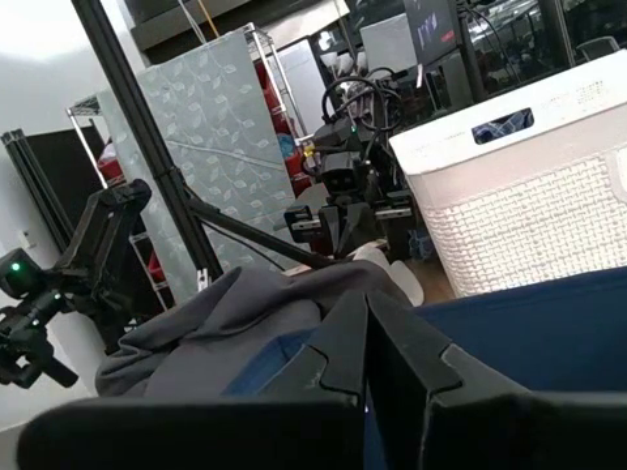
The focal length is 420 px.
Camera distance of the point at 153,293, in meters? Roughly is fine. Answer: That's 3.10 meters.
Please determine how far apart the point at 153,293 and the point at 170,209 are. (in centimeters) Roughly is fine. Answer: Somewhere around 252 centimeters.
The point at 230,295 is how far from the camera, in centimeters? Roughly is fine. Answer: Close to 42 centimeters.
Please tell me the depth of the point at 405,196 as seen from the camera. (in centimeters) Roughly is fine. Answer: Approximately 57 centimeters.
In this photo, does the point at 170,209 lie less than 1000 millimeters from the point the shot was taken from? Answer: yes
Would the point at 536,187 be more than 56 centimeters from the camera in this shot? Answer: no
